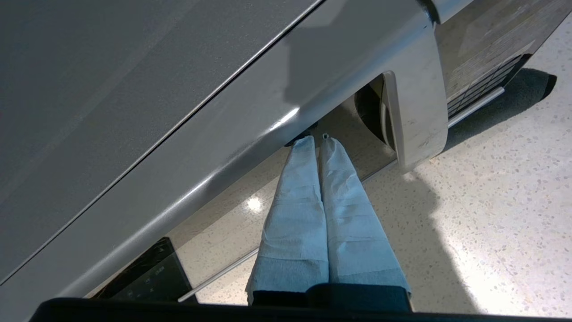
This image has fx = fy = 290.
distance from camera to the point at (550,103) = 293 mm.
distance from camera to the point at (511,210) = 296 mm.
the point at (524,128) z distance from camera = 299 mm.
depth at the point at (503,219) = 298 mm.
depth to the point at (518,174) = 297 mm.
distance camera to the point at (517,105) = 290 mm.
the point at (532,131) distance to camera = 296 mm.
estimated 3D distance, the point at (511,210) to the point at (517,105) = 109 mm.
